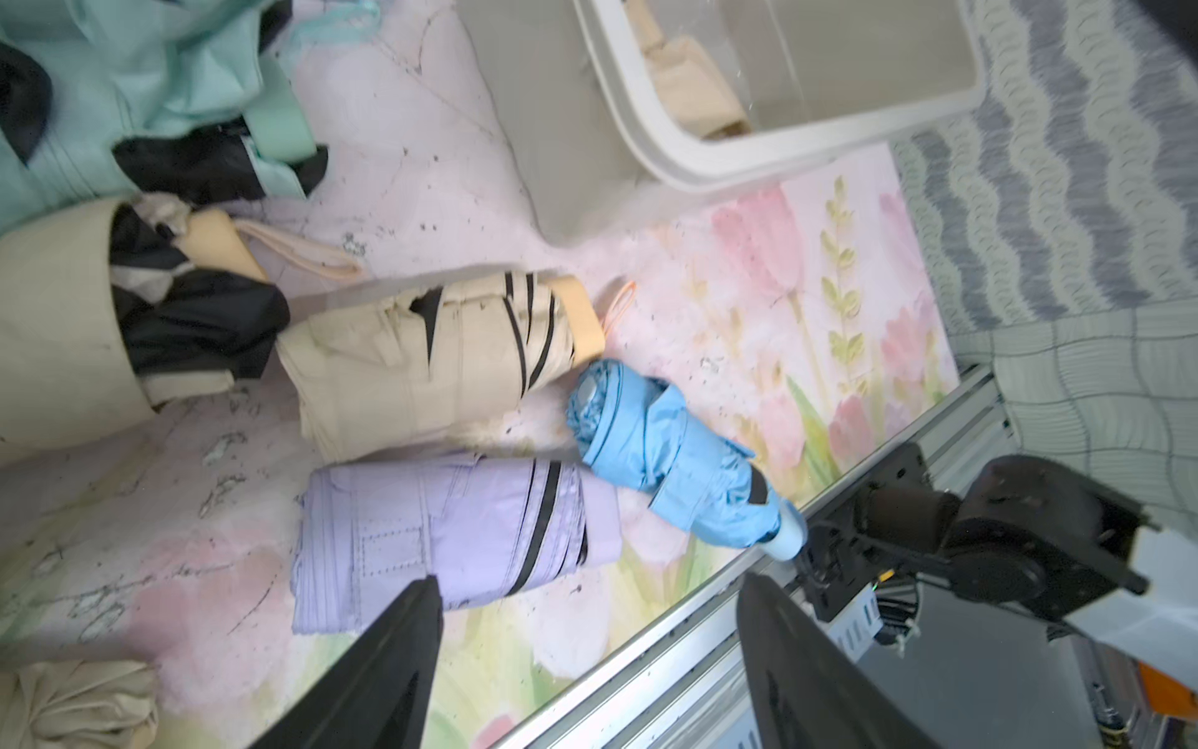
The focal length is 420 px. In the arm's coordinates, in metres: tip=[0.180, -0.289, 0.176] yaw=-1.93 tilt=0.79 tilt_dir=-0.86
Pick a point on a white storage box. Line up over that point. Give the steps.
White storage box: at (842, 73)
Where the gripper would land: (479, 524)
Gap right in the picture ≈ 0.249 m
Gap up in the picture ≈ 0.299 m
Picture right, in the arm's axes = (cos(yaw), sin(yaw)) = (cos(-1.93), sin(-1.93)) = (-0.352, -0.936)
Picture up, in the arm's axes = (-sin(yaw), cos(yaw)) = (0.936, -0.352)
Move = gap right · picture right + gap up · picture up = 0.249 · (-0.352, -0.936) + 0.299 · (0.936, -0.352) = (0.192, -0.338) m
Goal = tip + move = (0.180, -0.289) + (0.192, -0.338) = (0.372, -0.627) m
Distance to move = √(0.192² + (-0.338)²) = 0.389 m
Lined up before the move (within 0.02 m)? 0.389 ≥ 0.02, so no
